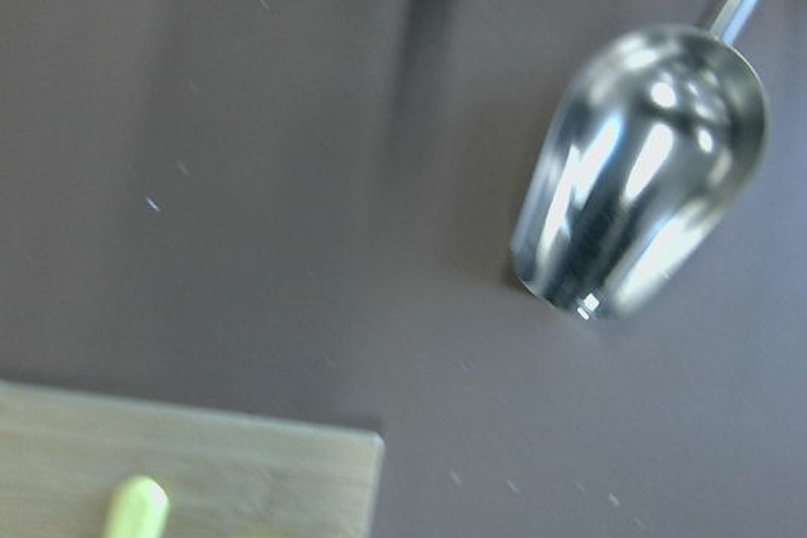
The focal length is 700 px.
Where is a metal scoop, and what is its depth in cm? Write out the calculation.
Pixel: (652, 148)
Edge pixels: (614, 42), (762, 141)
Size in pixels = √((762 − 614)² + (141 − 42)²) = 178 px
Actual size ≈ 8.4 cm
Distance = focal length × actual size / size in pixels = 700 × 8.4 / 178 = 33.0 cm
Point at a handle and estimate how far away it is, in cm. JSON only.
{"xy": [139, 505], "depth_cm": 31.5}
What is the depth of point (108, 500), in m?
0.322
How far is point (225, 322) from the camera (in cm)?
34.8
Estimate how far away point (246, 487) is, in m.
0.328
